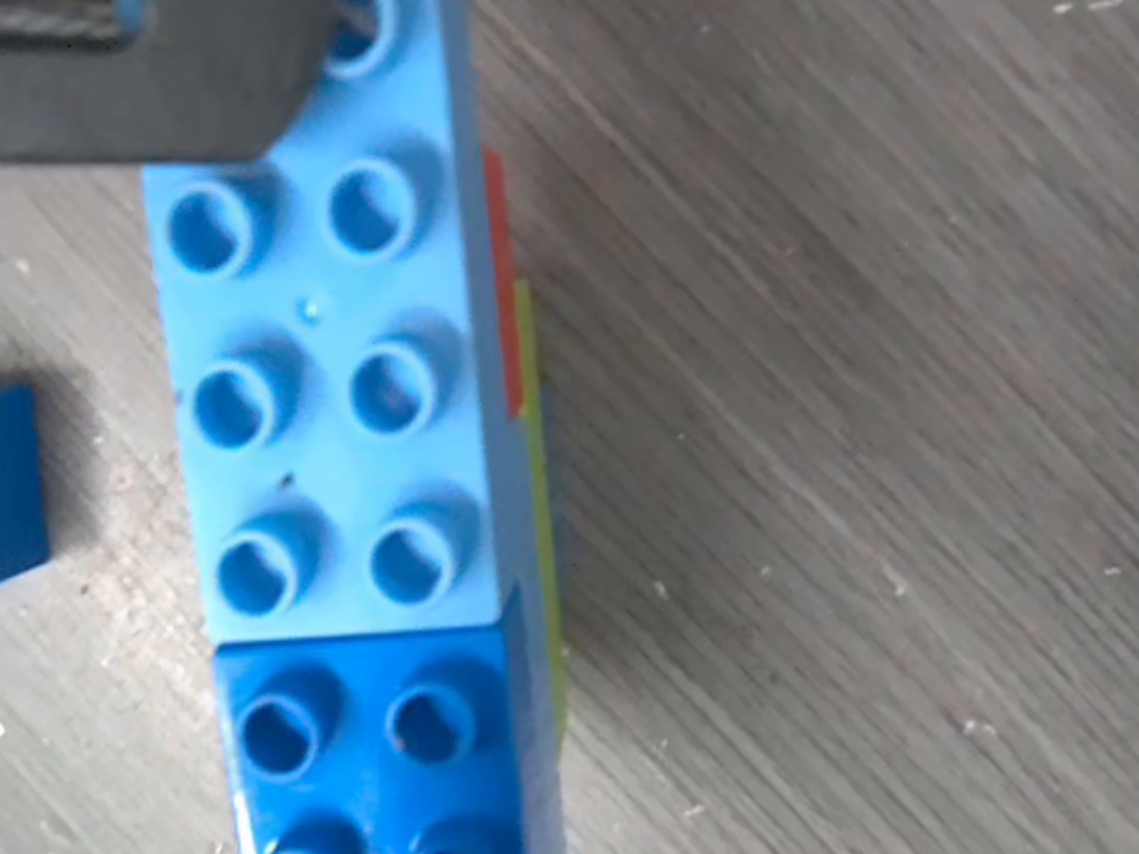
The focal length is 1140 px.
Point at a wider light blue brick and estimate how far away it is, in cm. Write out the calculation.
Position in the image: (361, 515)
Edges: (163, 315), (494, 271)
Apparent size = √((494 - 163)² + (315 - 271)²) = 334 px
True size ≈ 3.2 cm
Depth = focal length × true size / apparent size = 1140 × 3.2 / 334 = 10.9 cm
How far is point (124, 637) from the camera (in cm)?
20.8
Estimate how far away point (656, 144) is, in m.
0.181
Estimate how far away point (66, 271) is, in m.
0.201
